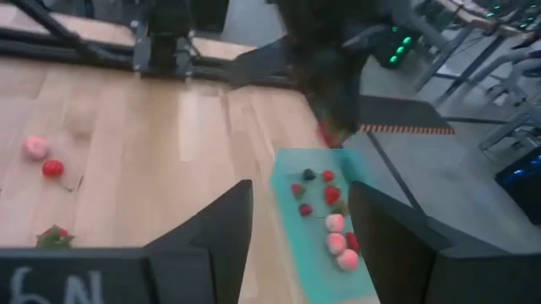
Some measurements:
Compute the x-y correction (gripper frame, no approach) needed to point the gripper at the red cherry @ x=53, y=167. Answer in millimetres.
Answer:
It's 319 millimetres left and 101 millimetres down.
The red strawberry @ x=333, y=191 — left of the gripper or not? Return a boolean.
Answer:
false
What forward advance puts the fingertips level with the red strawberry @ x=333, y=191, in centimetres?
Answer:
That'd be 36.3 centimetres.
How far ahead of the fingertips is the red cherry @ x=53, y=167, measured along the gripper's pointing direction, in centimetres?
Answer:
The red cherry @ x=53, y=167: 25.7 centimetres.
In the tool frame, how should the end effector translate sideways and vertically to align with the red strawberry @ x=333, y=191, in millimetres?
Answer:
Move 107 millimetres right and 196 millimetres down.
